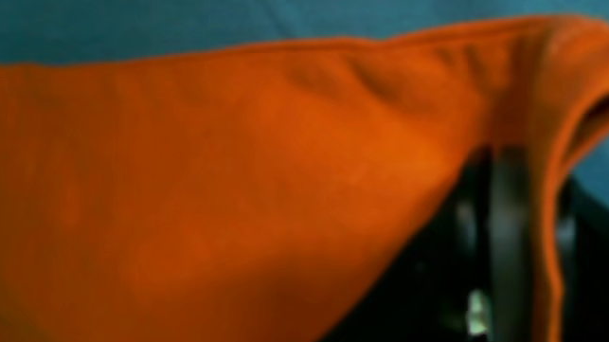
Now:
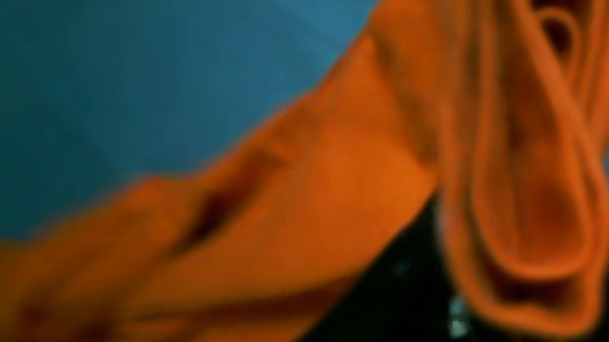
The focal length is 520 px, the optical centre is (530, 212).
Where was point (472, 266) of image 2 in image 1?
moved
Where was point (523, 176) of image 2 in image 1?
moved
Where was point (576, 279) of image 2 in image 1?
moved
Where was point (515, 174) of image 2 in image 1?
moved
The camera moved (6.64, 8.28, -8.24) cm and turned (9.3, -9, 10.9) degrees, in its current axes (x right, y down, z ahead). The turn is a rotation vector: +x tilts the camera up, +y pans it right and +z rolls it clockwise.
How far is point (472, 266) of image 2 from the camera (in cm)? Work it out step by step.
Match in image 1: it moved, so can't triangulate
Depth ≈ 9.5 cm
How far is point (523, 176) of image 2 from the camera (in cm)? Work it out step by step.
Match in image 1: it moved, so can't triangulate
Depth ≈ 10.0 cm
